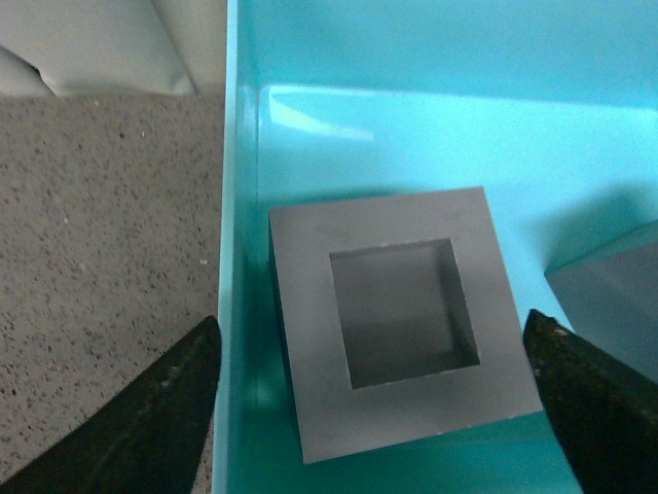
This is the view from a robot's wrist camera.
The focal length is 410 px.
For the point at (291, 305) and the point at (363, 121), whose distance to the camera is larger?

The point at (363, 121)

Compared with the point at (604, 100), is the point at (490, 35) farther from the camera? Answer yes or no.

No

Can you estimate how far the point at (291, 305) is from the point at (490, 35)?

Around 191 mm

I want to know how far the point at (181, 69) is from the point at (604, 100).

Around 290 mm

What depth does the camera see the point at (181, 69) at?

Around 242 mm

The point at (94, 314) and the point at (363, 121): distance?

Around 192 mm

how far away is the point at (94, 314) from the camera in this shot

Around 213 mm

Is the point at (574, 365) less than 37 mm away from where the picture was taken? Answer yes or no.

No

